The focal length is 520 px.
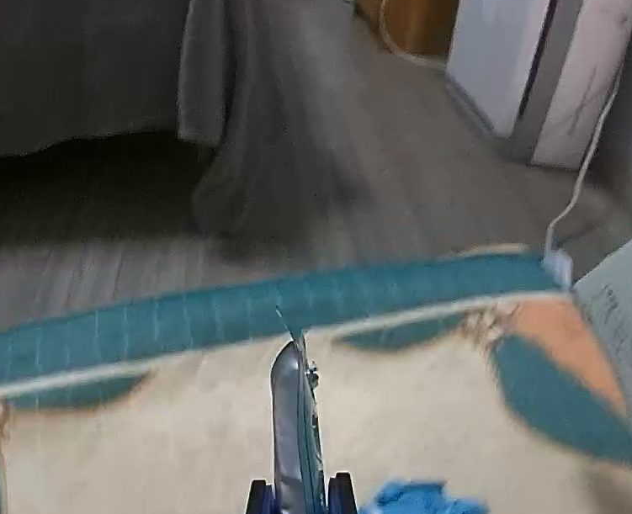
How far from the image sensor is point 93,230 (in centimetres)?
74.8

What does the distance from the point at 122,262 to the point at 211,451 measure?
503mm

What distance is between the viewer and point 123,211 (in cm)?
78.5

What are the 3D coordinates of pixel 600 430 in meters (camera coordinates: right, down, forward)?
(0.177, 0.098, 0.272)

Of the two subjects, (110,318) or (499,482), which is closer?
(499,482)

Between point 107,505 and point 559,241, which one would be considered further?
point 559,241

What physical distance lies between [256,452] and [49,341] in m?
0.15

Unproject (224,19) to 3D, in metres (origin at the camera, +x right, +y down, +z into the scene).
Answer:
(-0.110, -0.305, 0.600)

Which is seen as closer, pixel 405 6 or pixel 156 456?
pixel 156 456

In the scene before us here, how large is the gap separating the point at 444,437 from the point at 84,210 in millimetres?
703

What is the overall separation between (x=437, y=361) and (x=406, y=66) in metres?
1.32

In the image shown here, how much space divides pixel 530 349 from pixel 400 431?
0.370 feet

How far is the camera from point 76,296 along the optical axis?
64.1 cm

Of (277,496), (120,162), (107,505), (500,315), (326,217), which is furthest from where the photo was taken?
(120,162)

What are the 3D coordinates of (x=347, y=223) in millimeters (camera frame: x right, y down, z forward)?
(49, -53, 805)

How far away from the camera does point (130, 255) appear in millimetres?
709

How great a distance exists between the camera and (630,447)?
26.2 centimetres

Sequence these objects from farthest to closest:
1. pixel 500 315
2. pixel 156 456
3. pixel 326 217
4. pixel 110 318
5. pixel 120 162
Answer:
pixel 120 162 > pixel 326 217 > pixel 500 315 > pixel 110 318 > pixel 156 456

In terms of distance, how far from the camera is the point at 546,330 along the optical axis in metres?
0.33

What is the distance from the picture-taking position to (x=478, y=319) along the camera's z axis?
1.080ft

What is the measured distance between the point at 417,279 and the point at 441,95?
1071mm

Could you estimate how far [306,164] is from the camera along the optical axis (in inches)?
36.67

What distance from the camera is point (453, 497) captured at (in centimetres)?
24.2
